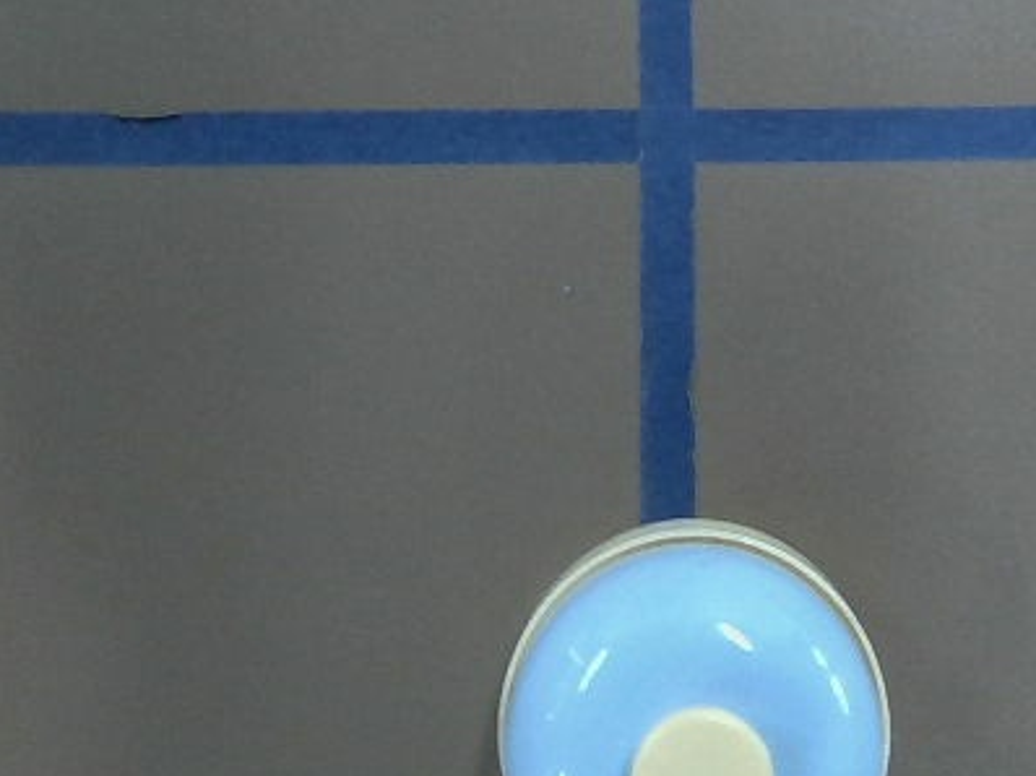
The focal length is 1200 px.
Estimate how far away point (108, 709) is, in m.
0.205
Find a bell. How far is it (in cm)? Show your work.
Pixel: (696, 735)
Endpoints: (498, 714), (886, 714)
Apparent size = 886 - 498 = 388 px
Real size ≈ 5.9 cm
Depth = focal length · real size / apparent size = 1200 · 5.9 / 388 = 18.2 cm
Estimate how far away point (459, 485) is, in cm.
21.0
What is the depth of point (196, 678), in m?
0.206
